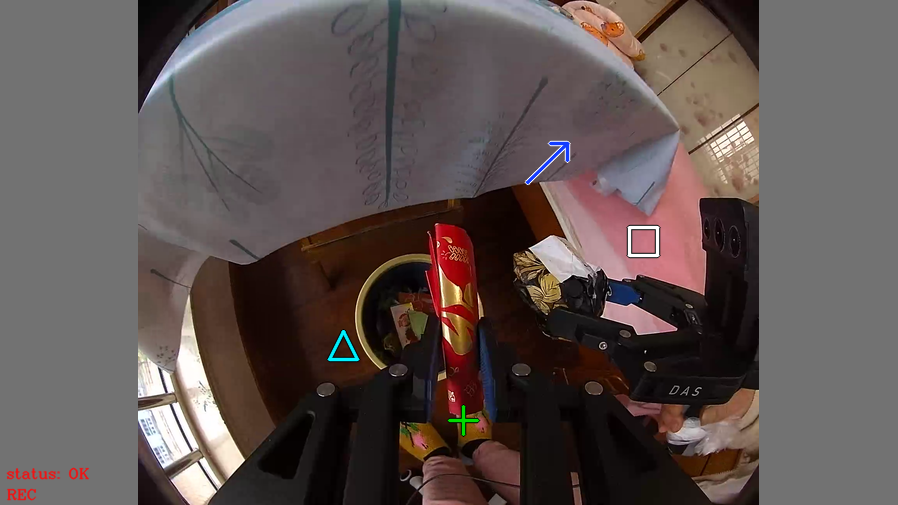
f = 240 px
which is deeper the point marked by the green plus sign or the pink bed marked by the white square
The point marked by the green plus sign
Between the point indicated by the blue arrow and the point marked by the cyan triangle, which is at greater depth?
The point marked by the cyan triangle
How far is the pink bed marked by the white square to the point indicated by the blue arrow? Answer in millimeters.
Approximately 323 mm
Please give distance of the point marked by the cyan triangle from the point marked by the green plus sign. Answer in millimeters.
Approximately 391 mm
